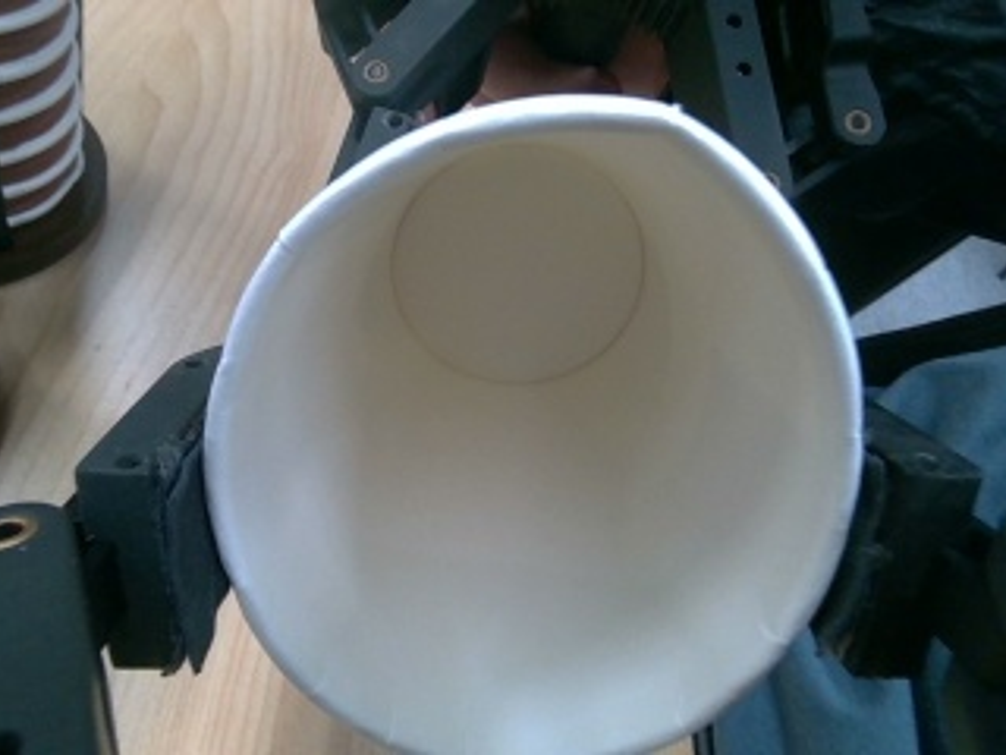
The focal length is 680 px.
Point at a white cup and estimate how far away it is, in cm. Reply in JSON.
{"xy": [532, 416], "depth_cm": 11.6}
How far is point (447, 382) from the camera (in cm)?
12.2
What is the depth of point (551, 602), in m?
0.09
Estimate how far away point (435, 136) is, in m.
0.06
